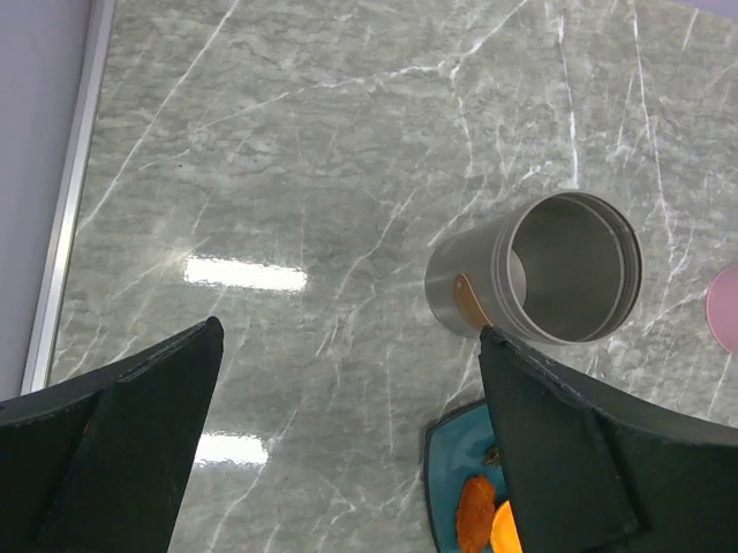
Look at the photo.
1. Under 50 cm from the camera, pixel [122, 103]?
yes
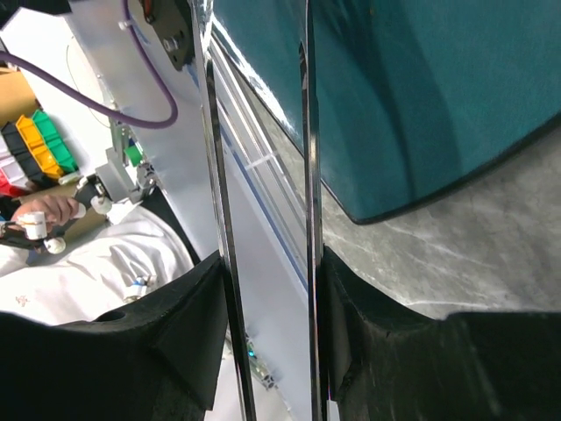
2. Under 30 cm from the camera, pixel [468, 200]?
yes
